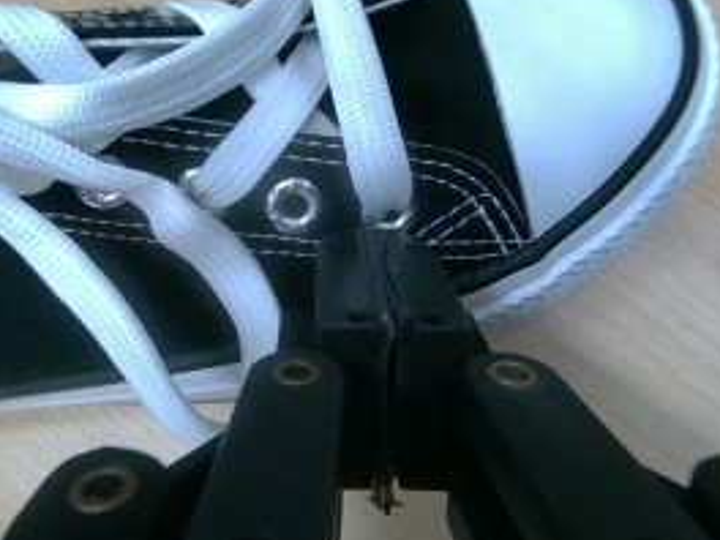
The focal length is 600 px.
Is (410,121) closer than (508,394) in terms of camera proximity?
No

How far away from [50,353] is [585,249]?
118 mm

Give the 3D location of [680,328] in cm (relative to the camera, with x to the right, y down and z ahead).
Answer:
(7.4, 1.3, 14.3)

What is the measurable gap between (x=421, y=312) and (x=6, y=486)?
118mm

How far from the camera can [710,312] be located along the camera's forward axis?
14.4 centimetres

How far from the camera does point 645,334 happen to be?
0.470 ft

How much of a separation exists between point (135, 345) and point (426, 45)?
0.246ft

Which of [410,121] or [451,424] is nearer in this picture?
[451,424]

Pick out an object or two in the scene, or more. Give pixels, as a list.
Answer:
- white lace (334, 77)

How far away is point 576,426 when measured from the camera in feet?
0.214

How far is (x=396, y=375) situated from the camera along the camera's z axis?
3.23 inches

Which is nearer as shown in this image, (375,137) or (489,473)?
(489,473)

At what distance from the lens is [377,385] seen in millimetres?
82

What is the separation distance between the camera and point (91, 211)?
10.2cm

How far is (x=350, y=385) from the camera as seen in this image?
3.20 inches

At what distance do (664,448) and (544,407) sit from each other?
3.39 inches

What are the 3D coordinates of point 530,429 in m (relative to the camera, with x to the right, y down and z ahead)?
(0.018, 0.017, 0.065)

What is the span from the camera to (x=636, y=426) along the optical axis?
138 mm
